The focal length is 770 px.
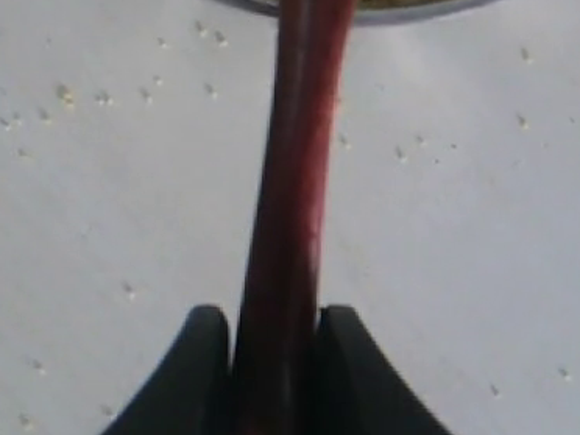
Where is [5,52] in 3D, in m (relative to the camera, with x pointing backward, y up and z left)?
(-0.188, 0.041, 0.071)

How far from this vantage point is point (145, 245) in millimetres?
199

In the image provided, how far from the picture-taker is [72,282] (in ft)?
0.66

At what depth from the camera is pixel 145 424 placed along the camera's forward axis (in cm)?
8.4

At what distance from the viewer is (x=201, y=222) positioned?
0.653 ft

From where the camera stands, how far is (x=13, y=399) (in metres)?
0.20

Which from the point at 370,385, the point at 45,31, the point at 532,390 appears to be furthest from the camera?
the point at 532,390

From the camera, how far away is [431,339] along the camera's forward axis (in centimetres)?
20.8

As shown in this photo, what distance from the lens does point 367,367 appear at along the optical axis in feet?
0.32

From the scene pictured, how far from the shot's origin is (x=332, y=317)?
0.369 ft

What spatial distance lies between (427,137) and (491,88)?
0.067ft

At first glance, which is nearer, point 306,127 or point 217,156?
point 306,127

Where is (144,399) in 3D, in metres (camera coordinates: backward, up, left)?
(-0.089, -0.021, 0.017)

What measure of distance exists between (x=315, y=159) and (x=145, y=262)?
107 millimetres

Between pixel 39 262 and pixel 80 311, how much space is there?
1.6 cm

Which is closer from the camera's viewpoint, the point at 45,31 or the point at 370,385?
the point at 370,385

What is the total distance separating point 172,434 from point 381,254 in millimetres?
127

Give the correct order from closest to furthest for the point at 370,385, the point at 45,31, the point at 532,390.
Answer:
the point at 370,385 < the point at 45,31 < the point at 532,390

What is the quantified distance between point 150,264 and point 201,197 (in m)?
0.02

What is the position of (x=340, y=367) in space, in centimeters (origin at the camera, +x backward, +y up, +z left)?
(-9.8, -1.9, -0.6)

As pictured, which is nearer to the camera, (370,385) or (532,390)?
(370,385)

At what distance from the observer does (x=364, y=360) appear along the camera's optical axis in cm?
10.0

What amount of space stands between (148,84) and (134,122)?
0.01 metres
